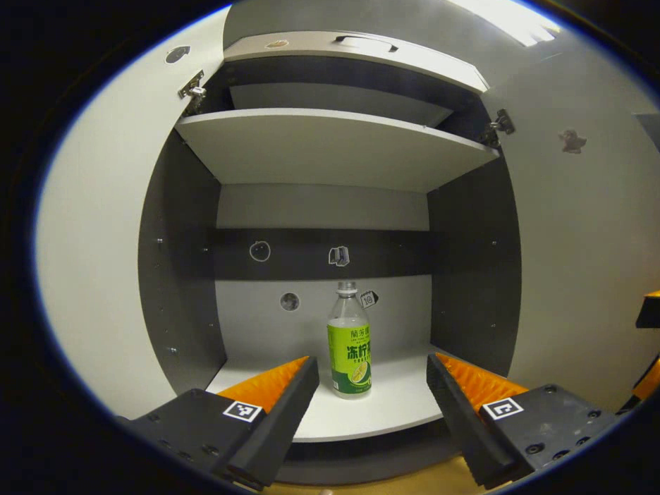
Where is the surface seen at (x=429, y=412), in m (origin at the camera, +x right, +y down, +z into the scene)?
(0.127, 0.271, 0.215)

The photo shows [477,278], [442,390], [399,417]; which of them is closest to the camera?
[442,390]

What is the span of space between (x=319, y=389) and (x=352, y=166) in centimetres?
46.1

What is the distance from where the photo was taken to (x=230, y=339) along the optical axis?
0.430 metres

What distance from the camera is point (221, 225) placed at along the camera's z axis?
45.3 cm

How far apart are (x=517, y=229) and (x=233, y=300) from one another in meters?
0.544

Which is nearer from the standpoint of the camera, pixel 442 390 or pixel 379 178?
pixel 442 390

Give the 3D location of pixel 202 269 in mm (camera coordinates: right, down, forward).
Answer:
(-243, 43, 377)

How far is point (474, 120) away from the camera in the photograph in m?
0.304

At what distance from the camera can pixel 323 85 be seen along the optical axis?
328mm

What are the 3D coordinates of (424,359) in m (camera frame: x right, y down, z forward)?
(0.198, 0.285, 0.408)

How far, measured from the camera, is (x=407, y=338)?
0.488 metres

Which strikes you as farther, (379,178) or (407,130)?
(379,178)

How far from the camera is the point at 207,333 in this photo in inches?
13.99

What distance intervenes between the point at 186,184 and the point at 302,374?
341mm

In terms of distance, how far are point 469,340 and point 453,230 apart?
26.4 centimetres

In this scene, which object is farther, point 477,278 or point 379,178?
point 379,178

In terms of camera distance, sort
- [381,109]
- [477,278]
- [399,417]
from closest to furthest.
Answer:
1. [399,417]
2. [477,278]
3. [381,109]

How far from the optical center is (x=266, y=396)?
92mm

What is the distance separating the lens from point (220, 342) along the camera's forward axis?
0.407 metres

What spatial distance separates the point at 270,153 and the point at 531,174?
0.405 m

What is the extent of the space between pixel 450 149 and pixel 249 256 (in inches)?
17.30

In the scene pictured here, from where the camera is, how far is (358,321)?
0.958 ft
